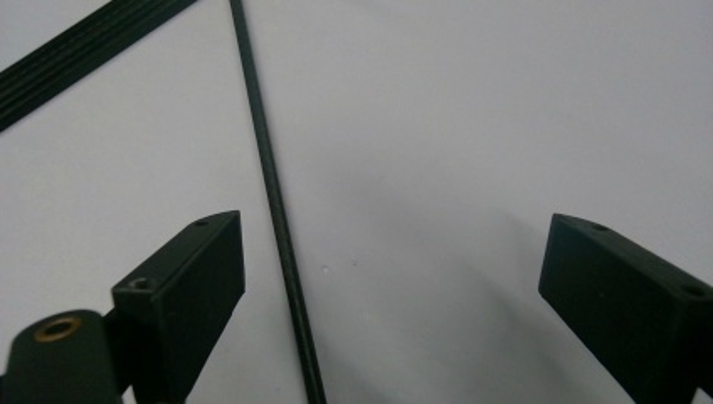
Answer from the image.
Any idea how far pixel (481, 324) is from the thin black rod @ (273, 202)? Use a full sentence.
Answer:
The Euclidean distance from pixel (481, 324) to the thin black rod @ (273, 202) measures 8.1 cm.
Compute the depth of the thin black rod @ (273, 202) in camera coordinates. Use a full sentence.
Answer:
The range from the camera to the thin black rod @ (273, 202) is 13.3 cm.
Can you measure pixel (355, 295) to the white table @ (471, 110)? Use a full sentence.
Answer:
Pixel (355, 295) and the white table @ (471, 110) sit about 8.8 cm from each other.
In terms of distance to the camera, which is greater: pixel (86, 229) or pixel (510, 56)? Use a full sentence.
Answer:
Between pixel (86, 229) and pixel (510, 56), the object deeper in the scene is pixel (510, 56).
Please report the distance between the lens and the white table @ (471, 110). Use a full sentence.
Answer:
In camera coordinates, the white table @ (471, 110) has a depth of 14.8 cm.
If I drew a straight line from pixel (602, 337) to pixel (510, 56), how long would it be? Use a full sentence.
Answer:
Taking depth into account, pixel (602, 337) and pixel (510, 56) are 12.8 cm apart.
